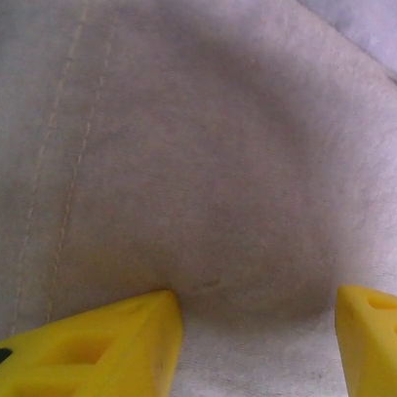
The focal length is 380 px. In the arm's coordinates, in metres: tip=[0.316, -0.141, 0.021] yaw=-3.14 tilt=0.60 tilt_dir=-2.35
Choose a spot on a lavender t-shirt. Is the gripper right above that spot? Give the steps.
Lavender t-shirt: pixel (254, 154)
Where the gripper would land: (240, 291)
Gap right in the image ≈ 0.004 m
Gap up in the image ≈ 0.037 m
Image right, in the arm's axes = (cos(yaw), sin(yaw)) = (cos(-3.14), sin(-3.14)) = (-1.000, -0.002)
Image up, in the arm's axes = (-sin(yaw), cos(yaw)) = (0.002, -1.000)
Move = gap right × image right + gap up × image up = 0.004 × (-1.000, -0.002) + 0.037 × (0.002, -1.000) = (-0.004, -0.037) m
Target = tip + move = (0.316, -0.141) + (-0.004, -0.037) = (0.312, -0.178) m
Length of the move = √((-0.004)² + (-0.037)²) = 0.037 m
Lined up (within 0.02 m)? 0.037 ≥ 0.02, so no
